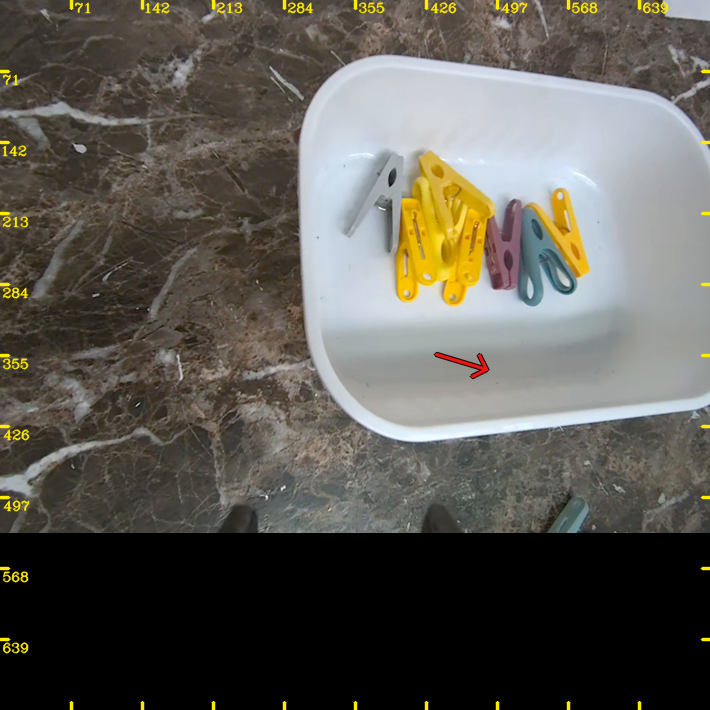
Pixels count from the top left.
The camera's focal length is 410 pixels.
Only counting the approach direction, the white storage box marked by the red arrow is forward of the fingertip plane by 141 mm.
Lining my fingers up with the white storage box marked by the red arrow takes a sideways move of 91 mm right.
